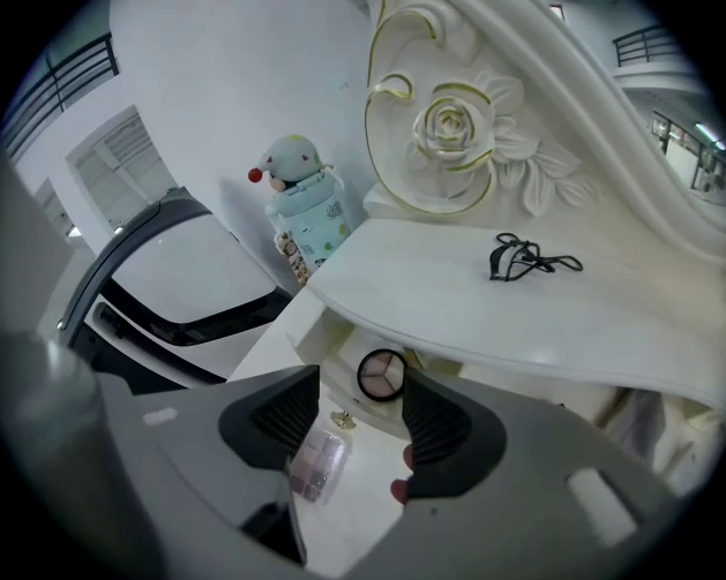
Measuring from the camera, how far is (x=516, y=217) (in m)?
0.122

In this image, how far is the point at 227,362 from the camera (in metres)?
0.352

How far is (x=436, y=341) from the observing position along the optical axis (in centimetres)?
10.5

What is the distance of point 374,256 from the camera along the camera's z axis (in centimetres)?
17.7

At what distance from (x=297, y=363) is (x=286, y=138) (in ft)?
0.895

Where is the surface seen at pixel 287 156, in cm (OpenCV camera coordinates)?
(-7.5, -13.2, 13.9)

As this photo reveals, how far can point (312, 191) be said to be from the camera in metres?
0.172

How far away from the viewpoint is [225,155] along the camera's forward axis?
1.050 ft

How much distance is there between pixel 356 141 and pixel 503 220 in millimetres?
194

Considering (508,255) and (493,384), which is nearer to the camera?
(508,255)

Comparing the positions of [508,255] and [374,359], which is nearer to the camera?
[508,255]

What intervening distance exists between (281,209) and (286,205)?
1.1cm

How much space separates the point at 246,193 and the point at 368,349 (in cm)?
54.7

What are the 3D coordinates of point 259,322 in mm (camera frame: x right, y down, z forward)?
(-283, 90, 433)

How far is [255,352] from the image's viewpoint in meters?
0.258

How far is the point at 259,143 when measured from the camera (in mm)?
246

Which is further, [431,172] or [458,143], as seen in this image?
[431,172]

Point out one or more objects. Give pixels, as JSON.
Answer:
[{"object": "open white vanity drawer", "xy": [354, 514]}, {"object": "rectangular pink eyeshadow palette", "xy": [317, 465]}]
